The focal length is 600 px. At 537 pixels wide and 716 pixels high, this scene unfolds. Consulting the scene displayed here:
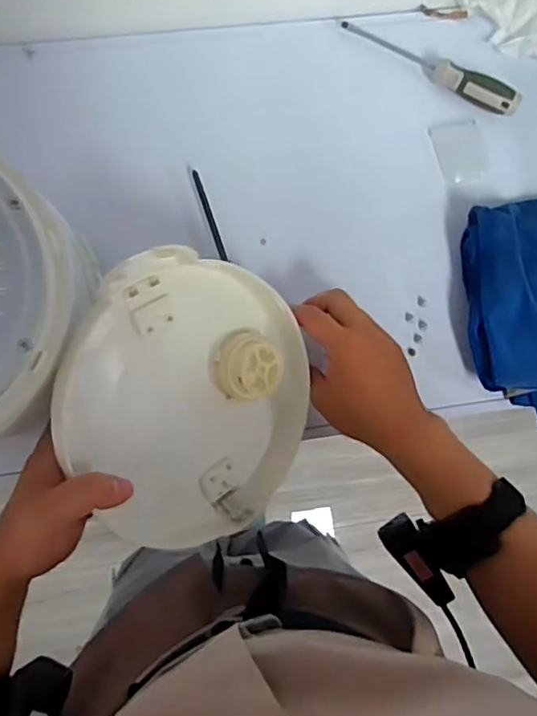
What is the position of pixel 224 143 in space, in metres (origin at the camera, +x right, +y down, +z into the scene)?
(-0.041, -0.201, 0.561)

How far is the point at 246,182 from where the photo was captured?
56.4 centimetres

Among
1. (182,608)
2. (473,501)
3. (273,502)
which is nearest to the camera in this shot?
(473,501)

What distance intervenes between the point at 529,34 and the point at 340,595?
59.1cm

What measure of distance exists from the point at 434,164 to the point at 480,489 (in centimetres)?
32.1

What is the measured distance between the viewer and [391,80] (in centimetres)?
58.3

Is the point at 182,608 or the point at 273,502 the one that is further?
the point at 273,502

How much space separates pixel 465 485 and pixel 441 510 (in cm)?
2.9

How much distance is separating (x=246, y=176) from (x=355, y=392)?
0.236m

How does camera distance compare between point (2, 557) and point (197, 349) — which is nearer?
point (2, 557)

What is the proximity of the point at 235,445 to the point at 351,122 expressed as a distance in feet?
1.084

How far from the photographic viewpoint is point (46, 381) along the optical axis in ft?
1.222

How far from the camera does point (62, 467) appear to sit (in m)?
0.383

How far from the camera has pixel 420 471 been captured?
18.16 inches

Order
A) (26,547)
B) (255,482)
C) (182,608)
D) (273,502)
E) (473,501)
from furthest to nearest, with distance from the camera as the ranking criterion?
(273,502) → (182,608) → (255,482) → (473,501) → (26,547)

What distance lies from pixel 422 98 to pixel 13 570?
0.539 meters

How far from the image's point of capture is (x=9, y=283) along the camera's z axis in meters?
0.354

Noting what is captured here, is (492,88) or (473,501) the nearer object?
(473,501)

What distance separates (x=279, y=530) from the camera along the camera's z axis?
1.011 meters

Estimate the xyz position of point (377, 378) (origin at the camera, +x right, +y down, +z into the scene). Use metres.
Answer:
(0.086, 0.016, 0.475)

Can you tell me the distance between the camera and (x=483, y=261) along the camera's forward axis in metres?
0.538

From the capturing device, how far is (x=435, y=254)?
1.914 ft

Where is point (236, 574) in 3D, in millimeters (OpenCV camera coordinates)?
(-34, 229, 637)
